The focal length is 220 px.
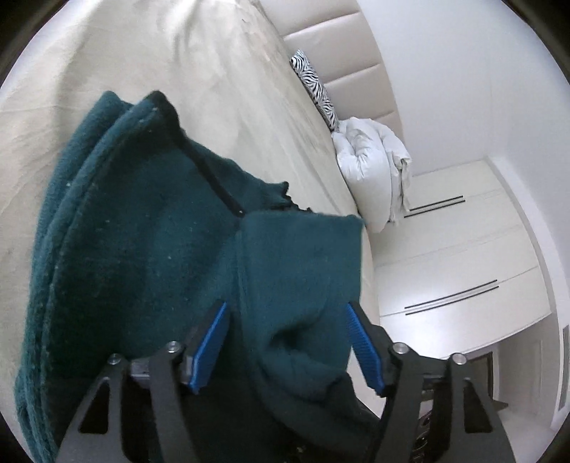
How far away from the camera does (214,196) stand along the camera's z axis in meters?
0.149

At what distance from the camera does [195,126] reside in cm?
16.0

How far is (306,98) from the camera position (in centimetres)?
91.7

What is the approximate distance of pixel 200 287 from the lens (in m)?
0.118

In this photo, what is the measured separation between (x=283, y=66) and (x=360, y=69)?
0.900 m

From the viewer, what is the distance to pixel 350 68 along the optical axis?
115.7 centimetres

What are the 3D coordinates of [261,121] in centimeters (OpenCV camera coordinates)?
(-3.6, -18.8, 29.8)

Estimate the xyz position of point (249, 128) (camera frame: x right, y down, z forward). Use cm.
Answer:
(-4.7, -15.2, 25.5)

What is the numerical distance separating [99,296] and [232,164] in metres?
0.152

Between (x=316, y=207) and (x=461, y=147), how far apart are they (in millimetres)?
2549

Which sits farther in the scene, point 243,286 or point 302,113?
point 302,113

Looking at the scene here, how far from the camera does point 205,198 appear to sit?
13.9 cm

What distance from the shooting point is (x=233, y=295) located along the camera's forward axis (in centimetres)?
13.2

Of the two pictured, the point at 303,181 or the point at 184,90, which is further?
the point at 303,181

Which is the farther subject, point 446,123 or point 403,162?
point 446,123

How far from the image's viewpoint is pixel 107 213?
0.071 meters

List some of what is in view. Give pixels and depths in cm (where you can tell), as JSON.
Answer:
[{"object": "beige bed", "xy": [160, 64]}, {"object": "dark teal fleece sweater", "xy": [143, 249], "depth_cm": 8.7}, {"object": "zebra-print pillow", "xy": [315, 89], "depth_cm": 107.6}]

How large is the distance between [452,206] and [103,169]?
8.598 feet
